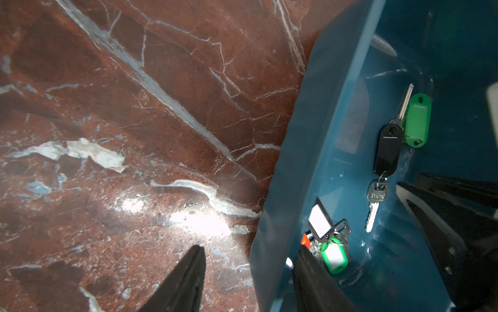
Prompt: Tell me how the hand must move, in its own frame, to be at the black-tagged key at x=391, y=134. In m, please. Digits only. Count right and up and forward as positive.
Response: (0.134, 0.030, 0.091)

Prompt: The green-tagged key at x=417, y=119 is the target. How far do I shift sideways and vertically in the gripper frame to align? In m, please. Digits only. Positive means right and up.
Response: (0.161, 0.041)

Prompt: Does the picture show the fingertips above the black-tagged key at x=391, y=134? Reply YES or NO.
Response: NO

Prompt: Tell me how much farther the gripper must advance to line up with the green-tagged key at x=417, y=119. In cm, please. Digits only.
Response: 10.0

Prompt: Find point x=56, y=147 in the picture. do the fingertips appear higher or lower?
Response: lower

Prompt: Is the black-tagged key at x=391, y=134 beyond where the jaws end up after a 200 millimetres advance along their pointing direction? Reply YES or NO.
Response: NO

